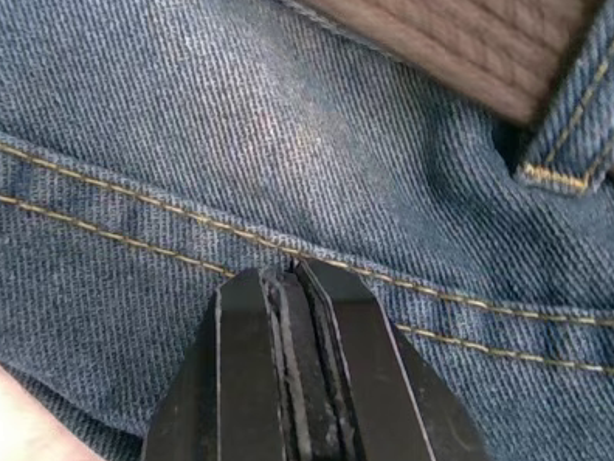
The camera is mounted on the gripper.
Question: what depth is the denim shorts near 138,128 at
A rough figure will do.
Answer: 9 centimeters

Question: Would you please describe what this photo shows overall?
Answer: This is a close-up of blue denim clothing with tan stitching, a brown belt-like band at the top and a belt loop at the upper right. Dark gripper jaws reach in from the bottom edge, and a bit of skin is visible at the lower left.

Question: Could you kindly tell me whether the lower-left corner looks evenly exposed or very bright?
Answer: The lower-left corner looks very bright, almost washed out.

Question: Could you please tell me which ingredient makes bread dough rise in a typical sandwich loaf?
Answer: Yeast

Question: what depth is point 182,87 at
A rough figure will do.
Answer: 10 centimeters

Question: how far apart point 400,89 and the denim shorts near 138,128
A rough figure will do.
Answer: 4 centimeters

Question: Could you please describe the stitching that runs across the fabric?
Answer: Two roughly parallel lines of golden-tan stitching run across the fabric.

